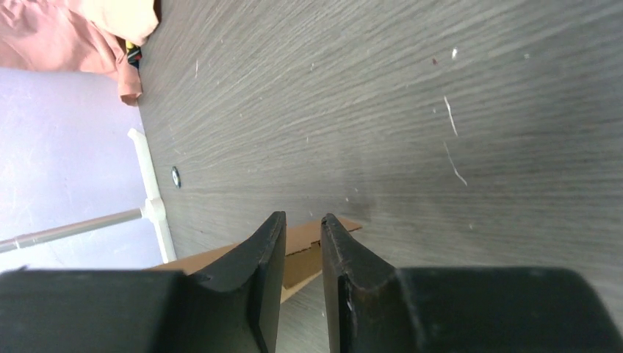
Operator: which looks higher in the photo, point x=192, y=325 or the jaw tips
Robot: the jaw tips
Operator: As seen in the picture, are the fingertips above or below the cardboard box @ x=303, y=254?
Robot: above
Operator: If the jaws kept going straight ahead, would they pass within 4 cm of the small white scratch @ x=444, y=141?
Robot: no
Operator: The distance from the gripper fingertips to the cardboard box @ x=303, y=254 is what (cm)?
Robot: 2.3
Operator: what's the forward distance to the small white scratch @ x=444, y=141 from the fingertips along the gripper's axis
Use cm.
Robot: 2.0
